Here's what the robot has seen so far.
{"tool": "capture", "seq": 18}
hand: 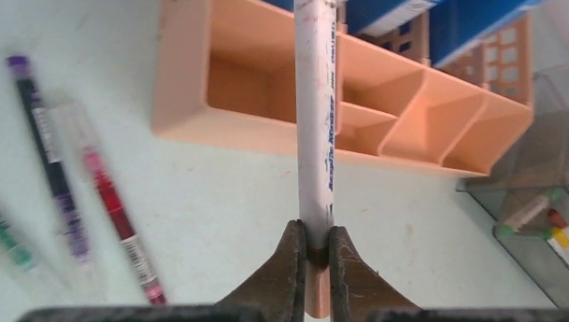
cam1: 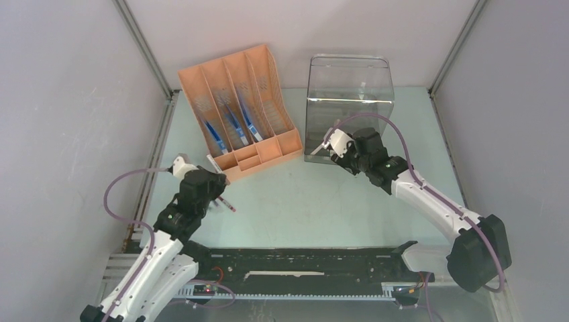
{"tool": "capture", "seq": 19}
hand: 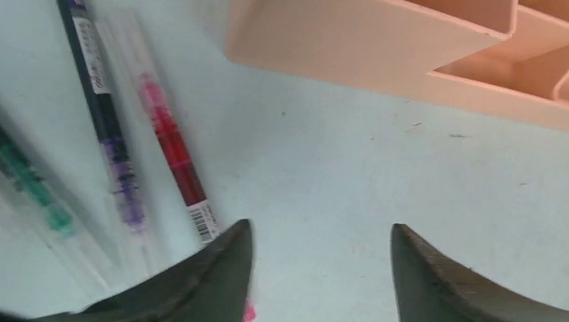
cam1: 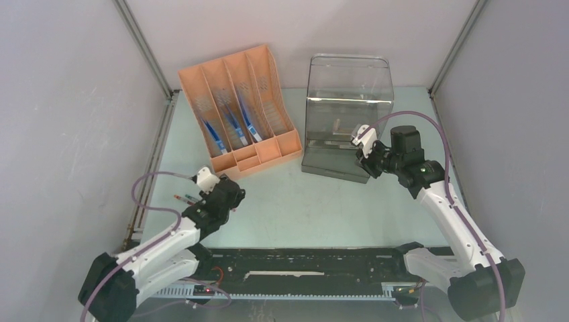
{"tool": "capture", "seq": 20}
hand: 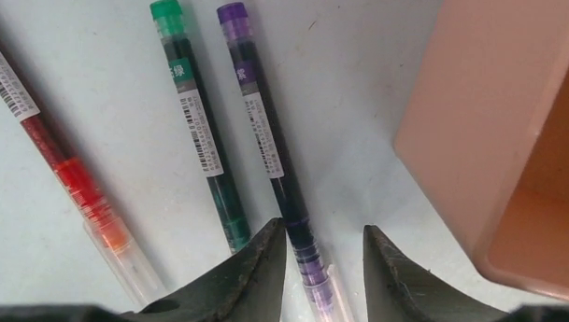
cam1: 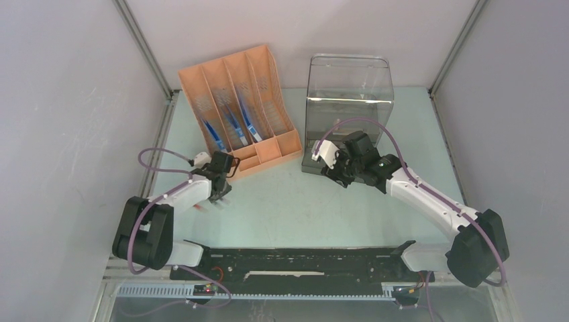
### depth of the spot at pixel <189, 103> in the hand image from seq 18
0.207 meters

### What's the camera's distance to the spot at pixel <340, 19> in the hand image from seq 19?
0.131 meters

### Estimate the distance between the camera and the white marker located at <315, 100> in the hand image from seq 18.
0.127 meters

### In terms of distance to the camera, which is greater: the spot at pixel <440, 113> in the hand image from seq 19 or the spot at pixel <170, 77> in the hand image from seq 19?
the spot at pixel <440, 113> in the hand image from seq 19

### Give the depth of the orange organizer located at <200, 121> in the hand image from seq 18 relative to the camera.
0.214 meters

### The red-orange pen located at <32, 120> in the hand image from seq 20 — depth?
0.147 meters

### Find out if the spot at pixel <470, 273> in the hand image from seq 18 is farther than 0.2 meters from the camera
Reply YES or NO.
YES

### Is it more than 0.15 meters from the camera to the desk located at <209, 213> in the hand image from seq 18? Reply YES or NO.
YES

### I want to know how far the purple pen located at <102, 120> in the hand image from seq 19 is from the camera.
0.167 meters

